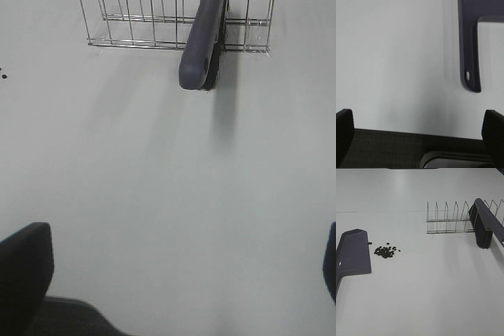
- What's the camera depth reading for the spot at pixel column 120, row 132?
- 46.1 cm
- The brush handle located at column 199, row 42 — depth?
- 34.9 cm
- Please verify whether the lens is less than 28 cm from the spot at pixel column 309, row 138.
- No
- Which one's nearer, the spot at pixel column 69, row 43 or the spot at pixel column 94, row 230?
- The spot at pixel column 94, row 230
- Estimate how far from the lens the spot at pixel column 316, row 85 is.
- 49.8 cm
